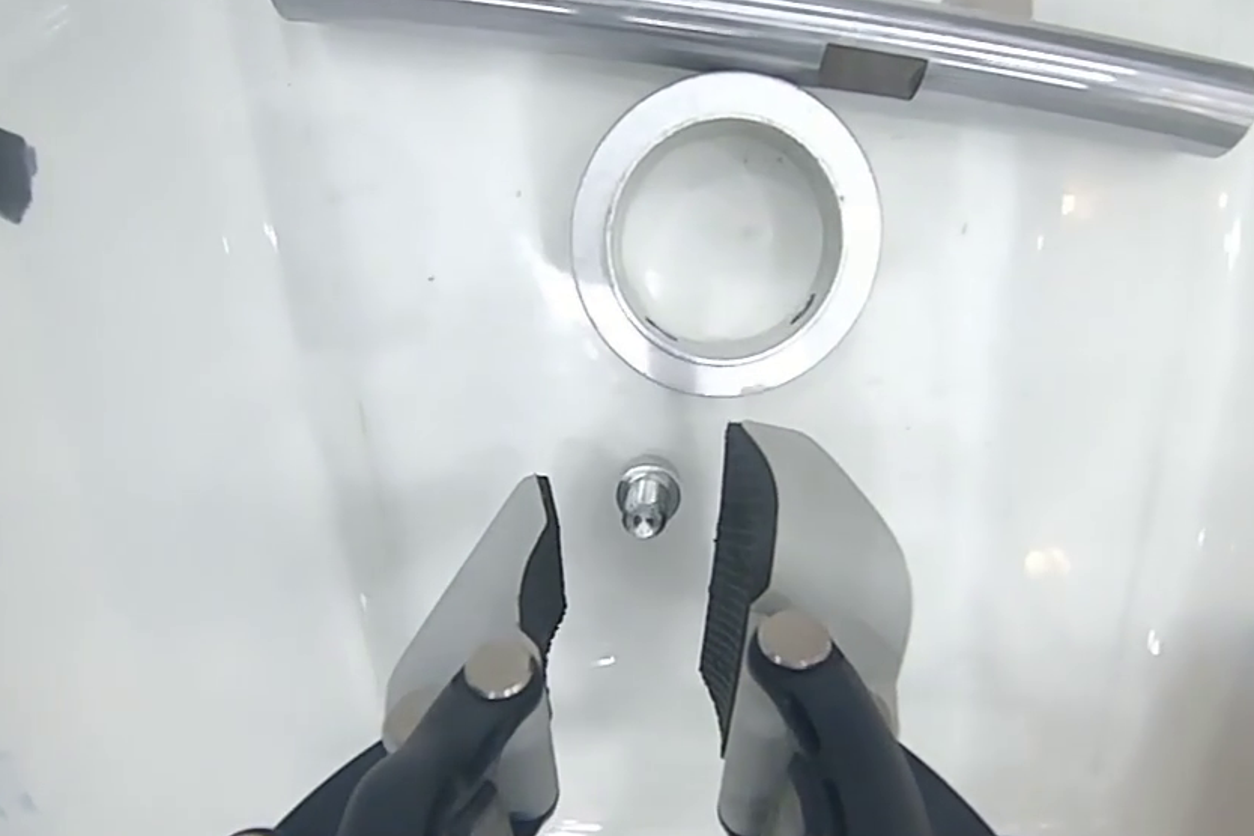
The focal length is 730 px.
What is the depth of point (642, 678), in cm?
16.7
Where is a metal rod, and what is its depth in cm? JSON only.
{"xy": [663, 14], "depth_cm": 11.5}
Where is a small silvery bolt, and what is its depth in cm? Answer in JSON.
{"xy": [651, 487], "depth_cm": 14.9}
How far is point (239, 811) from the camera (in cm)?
18.0
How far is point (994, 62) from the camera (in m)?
0.118
